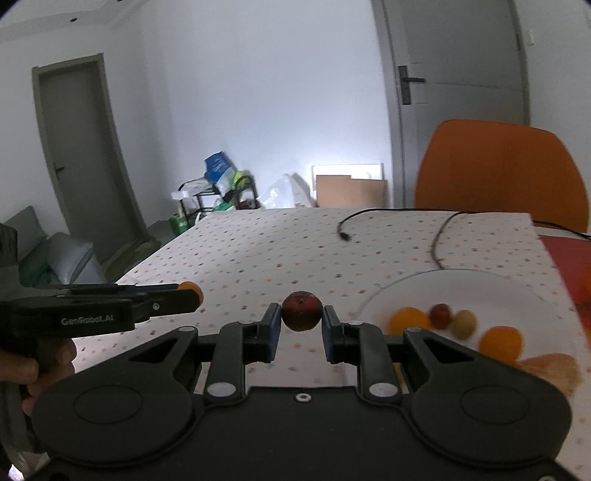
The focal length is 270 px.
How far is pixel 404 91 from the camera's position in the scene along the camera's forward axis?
1326 mm

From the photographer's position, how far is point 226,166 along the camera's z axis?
193.1 cm

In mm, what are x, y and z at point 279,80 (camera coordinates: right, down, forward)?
(-164, -1074, 1568)

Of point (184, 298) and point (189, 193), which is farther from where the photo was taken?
point (189, 193)

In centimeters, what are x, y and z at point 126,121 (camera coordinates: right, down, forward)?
(-174.0, -121.0, 209.3)

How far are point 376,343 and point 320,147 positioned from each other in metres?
1.764

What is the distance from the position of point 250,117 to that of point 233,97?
0.675ft

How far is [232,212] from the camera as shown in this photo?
632 mm

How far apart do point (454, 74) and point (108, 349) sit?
1.777m

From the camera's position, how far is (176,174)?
2280 millimetres

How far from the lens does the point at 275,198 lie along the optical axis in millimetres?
1733

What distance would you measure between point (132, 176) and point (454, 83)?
2850 mm

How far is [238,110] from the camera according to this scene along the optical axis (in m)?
1.775

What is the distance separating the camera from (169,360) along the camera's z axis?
0.065m

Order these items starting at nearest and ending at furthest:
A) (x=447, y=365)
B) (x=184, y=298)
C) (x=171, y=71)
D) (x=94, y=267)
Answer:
(x=447, y=365), (x=184, y=298), (x=94, y=267), (x=171, y=71)

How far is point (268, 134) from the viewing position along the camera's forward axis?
179.8 cm

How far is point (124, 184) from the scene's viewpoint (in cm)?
226.8

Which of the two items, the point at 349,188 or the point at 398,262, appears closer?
the point at 398,262

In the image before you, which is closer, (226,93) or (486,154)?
(486,154)

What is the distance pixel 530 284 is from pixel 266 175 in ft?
6.178

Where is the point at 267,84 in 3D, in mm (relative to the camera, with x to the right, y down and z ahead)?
(-242, -1068, 1606)

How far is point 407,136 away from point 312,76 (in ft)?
2.261

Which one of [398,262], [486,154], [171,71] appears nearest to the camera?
[398,262]
